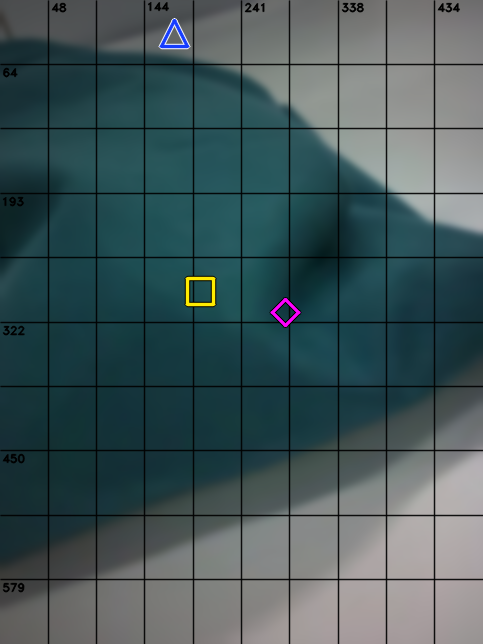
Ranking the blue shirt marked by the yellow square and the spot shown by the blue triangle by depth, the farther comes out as the spot shown by the blue triangle.
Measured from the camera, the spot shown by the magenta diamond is 17.1 centimeters away.
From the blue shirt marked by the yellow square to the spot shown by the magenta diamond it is 2.5 centimeters.
